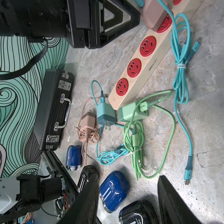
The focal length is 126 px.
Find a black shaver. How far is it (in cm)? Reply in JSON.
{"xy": [137, 213], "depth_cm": 20.7}
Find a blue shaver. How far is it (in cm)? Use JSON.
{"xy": [114, 191], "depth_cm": 24.9}
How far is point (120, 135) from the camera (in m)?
0.297
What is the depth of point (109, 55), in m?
0.370
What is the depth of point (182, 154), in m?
0.202
